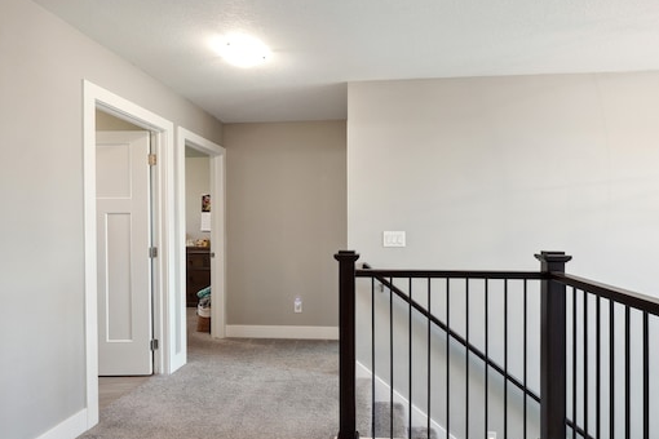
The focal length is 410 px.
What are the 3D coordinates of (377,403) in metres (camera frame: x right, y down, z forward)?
(0.34, 1.29, 2.82)

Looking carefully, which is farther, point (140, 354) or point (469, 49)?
point (140, 354)

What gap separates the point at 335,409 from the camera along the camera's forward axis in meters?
2.48

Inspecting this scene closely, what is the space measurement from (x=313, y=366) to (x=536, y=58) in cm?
279

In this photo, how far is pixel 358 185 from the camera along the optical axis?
3.17 m

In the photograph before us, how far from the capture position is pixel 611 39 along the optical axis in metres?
2.39

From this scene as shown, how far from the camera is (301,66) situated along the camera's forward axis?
9.41ft

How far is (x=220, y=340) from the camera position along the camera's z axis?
4.18 meters

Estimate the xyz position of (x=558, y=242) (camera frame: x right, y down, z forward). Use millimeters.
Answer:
(1687, 168, 2945)

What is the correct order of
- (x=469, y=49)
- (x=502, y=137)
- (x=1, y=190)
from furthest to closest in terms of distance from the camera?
(x=502, y=137), (x=469, y=49), (x=1, y=190)

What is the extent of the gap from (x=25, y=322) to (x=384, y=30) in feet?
7.62

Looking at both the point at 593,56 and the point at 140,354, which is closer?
the point at 593,56

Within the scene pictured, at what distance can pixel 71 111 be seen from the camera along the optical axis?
2.30 meters

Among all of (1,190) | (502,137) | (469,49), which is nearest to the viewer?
(1,190)

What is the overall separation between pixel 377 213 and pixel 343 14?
1441 mm

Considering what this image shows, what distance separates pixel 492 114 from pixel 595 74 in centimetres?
76

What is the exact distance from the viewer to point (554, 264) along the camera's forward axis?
1.84 m

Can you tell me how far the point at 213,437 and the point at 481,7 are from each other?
8.53 feet

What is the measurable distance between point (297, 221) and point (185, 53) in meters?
2.01

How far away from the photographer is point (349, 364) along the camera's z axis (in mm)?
1982

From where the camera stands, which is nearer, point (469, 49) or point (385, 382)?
point (469, 49)

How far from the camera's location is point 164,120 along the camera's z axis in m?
3.22

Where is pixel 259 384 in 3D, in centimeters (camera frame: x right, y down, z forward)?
(-50, 119, 295)
